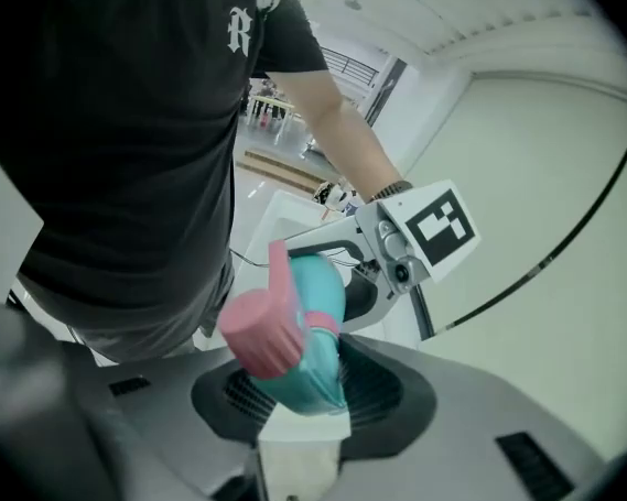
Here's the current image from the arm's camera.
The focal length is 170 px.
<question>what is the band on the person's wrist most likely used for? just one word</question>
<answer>timekeeping</answer>
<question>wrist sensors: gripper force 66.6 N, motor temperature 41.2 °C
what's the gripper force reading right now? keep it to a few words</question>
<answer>66.6 N</answer>
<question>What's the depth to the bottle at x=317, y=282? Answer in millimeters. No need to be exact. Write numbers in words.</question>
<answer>One hundred thirty millimetres</answer>
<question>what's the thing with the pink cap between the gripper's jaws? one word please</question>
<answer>bottle</answer>
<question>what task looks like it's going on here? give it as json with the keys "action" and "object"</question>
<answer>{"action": "holding or handing over", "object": "teal and pink bottle"}</answer>
